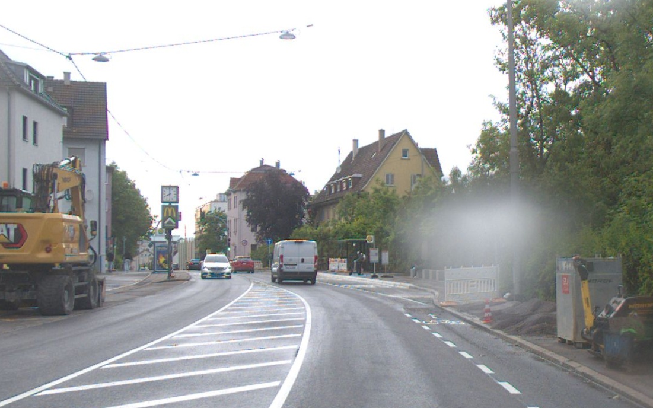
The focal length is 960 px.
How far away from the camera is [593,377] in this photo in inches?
472

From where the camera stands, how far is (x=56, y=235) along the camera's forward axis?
24801 millimetres

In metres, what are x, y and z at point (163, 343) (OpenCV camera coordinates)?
(-2.85, 2.33, 17.07)

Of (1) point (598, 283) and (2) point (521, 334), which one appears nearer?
(1) point (598, 283)

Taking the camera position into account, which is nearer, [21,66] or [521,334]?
[521,334]

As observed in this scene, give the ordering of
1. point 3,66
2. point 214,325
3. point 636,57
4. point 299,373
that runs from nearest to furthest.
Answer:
point 299,373, point 214,325, point 636,57, point 3,66

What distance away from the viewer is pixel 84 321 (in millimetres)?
23127

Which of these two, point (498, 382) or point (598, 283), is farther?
point (598, 283)

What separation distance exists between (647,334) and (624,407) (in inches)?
130

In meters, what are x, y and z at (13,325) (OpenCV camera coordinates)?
(-7.05, 2.65, 22.33)

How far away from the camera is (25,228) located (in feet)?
80.8

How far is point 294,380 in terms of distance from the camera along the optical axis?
11.7m

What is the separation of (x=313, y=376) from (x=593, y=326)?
426cm

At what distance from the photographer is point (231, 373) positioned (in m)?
12.5

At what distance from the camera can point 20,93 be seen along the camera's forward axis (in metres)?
55.2

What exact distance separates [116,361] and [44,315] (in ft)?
38.2

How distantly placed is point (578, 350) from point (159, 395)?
276 inches

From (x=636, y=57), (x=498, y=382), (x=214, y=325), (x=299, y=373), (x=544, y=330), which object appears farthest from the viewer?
(x=636, y=57)

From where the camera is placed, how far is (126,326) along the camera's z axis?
2099cm

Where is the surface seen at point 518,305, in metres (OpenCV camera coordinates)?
(4.91, 2.49, 24.19)

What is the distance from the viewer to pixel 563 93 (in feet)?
130

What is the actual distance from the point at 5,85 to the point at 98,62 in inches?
1050

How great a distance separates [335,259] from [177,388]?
226ft
